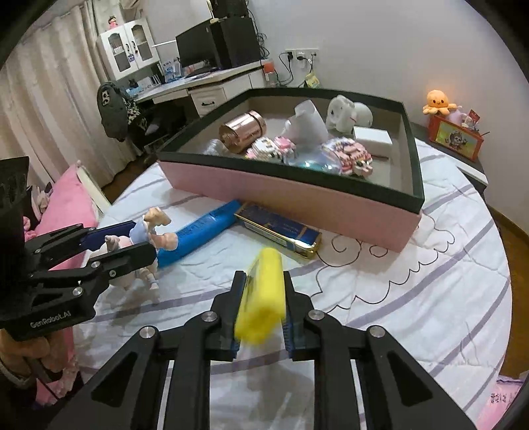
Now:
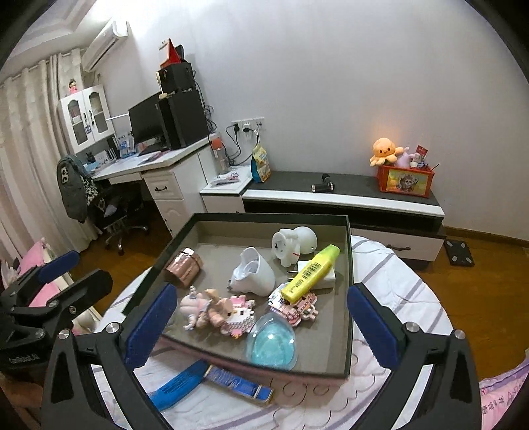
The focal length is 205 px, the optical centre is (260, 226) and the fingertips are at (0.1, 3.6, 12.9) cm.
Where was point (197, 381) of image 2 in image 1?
[224, 225]
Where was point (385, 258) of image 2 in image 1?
[438, 154]
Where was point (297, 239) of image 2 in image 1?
[354, 108]
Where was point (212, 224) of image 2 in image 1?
[265, 100]
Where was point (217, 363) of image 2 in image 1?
[254, 197]
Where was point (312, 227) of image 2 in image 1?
[368, 106]
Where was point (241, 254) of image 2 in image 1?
[296, 108]
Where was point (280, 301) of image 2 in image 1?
[333, 147]
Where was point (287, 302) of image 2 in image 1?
[340, 149]
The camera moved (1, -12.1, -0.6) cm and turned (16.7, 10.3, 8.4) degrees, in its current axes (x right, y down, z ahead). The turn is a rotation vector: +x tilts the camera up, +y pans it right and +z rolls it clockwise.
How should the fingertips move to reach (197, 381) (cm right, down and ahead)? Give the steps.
Same point in image 1: (224, 225)
Lens distortion: too large to triangulate
Estimated depth ≈ 17.7 cm
Right of the camera ≈ -7.3 cm
Down from the camera ≈ 17.8 cm
Offset = (right, down, depth) - fingertips = (-7.3, 17.8, 17.7) - (0.1, 3.6, 12.9) = (-7.4, 14.2, 4.8) cm
Between the fingers? no
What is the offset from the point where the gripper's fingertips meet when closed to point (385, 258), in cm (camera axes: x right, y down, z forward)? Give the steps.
Same point in image 1: (438, 154)
Lens distortion: too large to triangulate
Estimated depth ≈ 27.6 cm
Right of the camera ≈ 19.6 cm
Down from the camera ≈ 5.0 cm
Offset = (right, down, depth) - fingertips = (19.6, 5.0, 27.6) - (0.1, 3.6, 12.9) = (19.5, 1.4, 14.7) cm
Between the fingers? no
